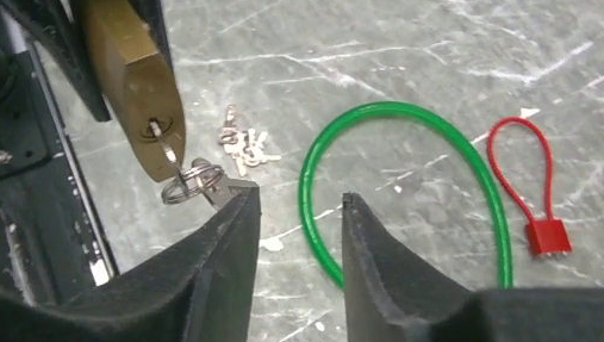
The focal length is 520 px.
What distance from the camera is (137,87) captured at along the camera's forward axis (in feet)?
0.423

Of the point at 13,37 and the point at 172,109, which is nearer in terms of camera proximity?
the point at 172,109

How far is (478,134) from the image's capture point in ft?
1.672

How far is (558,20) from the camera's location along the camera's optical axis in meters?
0.555

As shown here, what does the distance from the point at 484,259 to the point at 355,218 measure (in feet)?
1.294

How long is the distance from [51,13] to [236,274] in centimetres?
8.8

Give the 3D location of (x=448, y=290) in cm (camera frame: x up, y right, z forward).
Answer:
(-1.8, 2.2, 7.8)

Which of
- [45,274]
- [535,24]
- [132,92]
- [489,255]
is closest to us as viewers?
[132,92]

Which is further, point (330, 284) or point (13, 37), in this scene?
point (13, 37)

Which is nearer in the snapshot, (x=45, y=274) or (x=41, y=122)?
(x=45, y=274)

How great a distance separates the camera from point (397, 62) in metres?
0.526

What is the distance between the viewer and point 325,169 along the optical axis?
1.604ft

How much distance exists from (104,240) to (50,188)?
68mm

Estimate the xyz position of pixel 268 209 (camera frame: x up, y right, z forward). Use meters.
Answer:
(-0.034, -0.030, 0.475)

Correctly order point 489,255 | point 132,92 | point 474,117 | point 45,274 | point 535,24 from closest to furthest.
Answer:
point 132,92, point 45,274, point 489,255, point 474,117, point 535,24

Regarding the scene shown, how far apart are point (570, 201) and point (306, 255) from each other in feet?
0.859

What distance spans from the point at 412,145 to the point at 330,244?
0.127m

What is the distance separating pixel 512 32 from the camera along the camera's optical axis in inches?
21.51

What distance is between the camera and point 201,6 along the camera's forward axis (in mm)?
529

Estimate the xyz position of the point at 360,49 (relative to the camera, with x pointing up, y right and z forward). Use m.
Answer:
(0.126, 0.061, 0.528)

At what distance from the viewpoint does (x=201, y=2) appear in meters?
0.531

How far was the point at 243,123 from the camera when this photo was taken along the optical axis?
1.629 feet

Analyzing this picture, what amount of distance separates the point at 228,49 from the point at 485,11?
0.283 meters
